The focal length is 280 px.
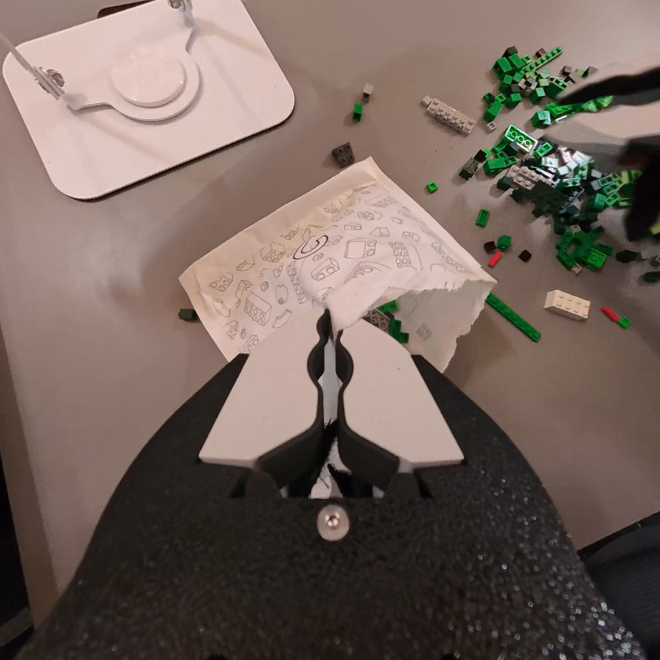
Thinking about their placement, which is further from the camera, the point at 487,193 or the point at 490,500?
the point at 487,193

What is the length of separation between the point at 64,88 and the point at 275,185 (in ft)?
0.671

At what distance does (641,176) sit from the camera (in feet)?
0.656

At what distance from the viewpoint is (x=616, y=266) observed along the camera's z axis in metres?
0.263

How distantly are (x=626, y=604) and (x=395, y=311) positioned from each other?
322 millimetres

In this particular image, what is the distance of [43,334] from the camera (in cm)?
22.1

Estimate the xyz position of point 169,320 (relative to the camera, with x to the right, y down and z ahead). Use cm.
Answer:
(-13.2, -0.8, 22.9)

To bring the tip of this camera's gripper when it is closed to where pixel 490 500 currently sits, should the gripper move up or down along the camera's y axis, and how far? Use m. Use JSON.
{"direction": "down", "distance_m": 0.044}

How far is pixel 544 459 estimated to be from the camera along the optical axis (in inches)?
9.13

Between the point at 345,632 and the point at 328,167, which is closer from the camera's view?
the point at 345,632

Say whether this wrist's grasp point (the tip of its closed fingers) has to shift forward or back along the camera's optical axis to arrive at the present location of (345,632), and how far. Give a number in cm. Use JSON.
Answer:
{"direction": "back", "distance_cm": 10.6}

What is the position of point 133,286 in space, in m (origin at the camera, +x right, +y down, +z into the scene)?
(-0.164, -0.036, 0.231)

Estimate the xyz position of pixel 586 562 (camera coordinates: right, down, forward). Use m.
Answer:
(0.231, 0.210, 0.250)

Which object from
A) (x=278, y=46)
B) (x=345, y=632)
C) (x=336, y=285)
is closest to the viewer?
(x=345, y=632)

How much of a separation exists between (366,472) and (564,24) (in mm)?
500

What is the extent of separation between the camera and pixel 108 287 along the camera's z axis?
0.754 ft

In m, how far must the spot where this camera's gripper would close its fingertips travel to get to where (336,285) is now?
0.015

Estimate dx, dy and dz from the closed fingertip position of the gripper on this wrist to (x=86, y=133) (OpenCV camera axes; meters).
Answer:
(-0.216, -0.164, 0.100)

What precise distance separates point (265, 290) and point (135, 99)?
20.8 cm

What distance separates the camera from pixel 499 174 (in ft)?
0.888

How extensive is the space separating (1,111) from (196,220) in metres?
0.199

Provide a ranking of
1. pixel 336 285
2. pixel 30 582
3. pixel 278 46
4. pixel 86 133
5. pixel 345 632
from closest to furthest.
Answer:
pixel 345 632 → pixel 336 285 → pixel 30 582 → pixel 86 133 → pixel 278 46

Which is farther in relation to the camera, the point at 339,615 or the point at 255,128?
the point at 255,128

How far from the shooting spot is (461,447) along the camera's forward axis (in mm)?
67

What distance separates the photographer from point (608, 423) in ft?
0.787

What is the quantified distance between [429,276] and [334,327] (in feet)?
0.227

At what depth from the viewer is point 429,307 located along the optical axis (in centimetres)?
19.0
